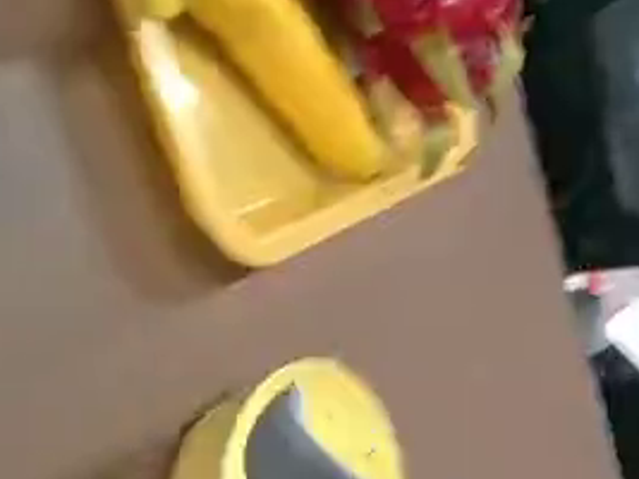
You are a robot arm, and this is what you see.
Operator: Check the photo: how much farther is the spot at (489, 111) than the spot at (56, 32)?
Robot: Approximately 0.289 m.
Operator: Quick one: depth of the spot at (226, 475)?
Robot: That's 0.362 m.
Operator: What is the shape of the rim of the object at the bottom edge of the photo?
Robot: The rim is round.
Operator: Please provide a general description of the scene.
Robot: A yellow tray holding a long yellow item and a red item with greenish tips rests on a brownish surface. Another yellow object, with a grey area within its rim, is partly visible at the bottom, and the right side shows a dark background. The image is noticeably blurred.
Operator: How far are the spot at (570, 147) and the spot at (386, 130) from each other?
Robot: Around 0.827 m, point to point.
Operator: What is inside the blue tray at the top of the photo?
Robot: The tray is yellow rather than blue, and it holds a long yellow item and a red item with greenish tips.
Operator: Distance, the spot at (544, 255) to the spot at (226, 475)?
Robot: Close to 0.430 m.
